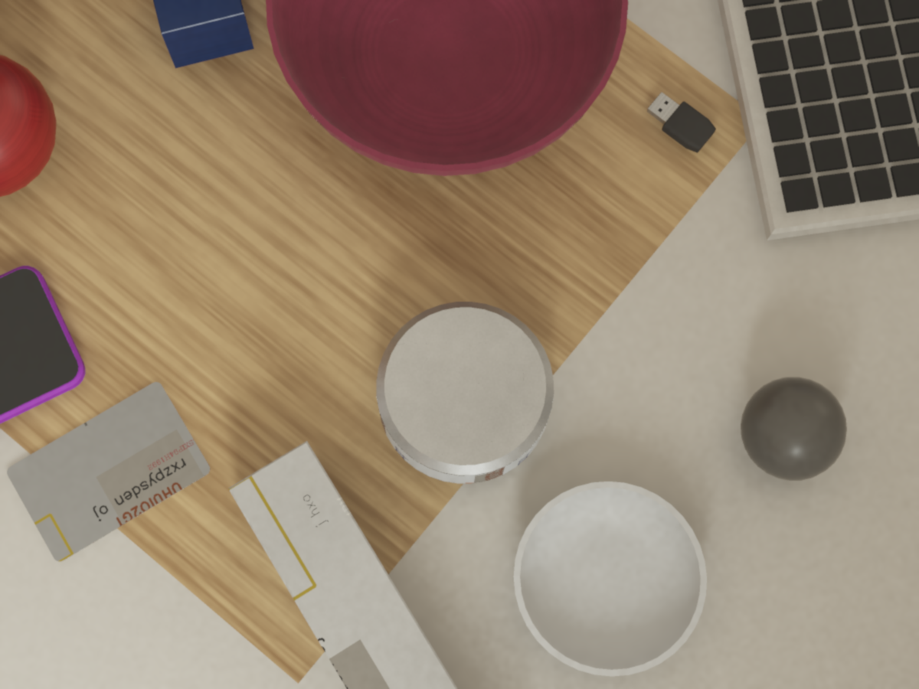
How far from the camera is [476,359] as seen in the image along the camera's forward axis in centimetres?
72.3

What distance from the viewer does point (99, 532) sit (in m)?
0.735

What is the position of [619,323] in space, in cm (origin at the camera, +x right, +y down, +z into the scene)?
(8.1, -1.1, 76.5)

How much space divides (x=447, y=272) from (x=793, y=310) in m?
0.176

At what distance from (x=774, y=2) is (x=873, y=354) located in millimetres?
191

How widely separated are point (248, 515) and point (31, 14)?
0.986 ft

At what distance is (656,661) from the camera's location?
0.702m

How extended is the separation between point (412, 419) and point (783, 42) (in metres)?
0.278

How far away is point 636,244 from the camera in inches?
30.49

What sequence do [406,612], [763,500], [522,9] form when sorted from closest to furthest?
[406,612] → [763,500] → [522,9]

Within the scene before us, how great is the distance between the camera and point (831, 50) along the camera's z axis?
0.783 metres

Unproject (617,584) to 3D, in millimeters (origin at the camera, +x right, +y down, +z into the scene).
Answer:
(76, 116, 730)

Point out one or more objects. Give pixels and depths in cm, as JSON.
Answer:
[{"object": "can", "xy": [464, 392], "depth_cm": 71.9}, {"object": "card", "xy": [108, 471], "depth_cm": 74.2}]

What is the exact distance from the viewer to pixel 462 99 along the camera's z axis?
0.788 m

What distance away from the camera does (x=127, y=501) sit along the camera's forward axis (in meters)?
0.739

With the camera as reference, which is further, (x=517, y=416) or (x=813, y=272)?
(x=813, y=272)

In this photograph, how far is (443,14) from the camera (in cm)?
79.9

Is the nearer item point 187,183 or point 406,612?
point 406,612
